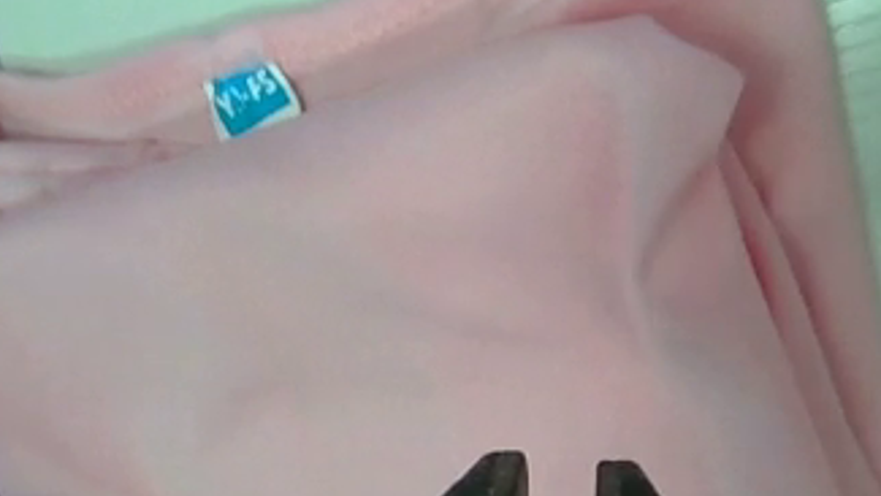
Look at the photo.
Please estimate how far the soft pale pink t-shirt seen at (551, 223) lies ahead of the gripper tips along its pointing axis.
6.9 cm
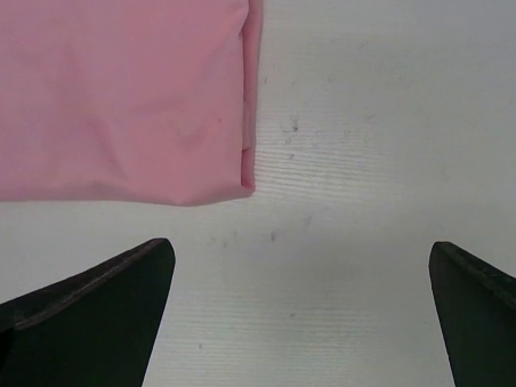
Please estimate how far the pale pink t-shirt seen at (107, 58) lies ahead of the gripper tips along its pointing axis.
20.1 cm
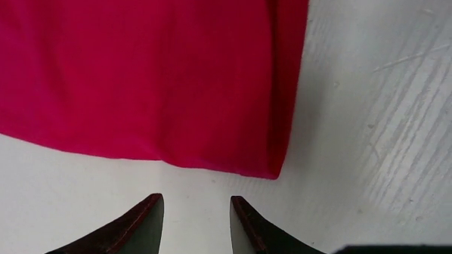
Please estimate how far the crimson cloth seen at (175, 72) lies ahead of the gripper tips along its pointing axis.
6.8 cm
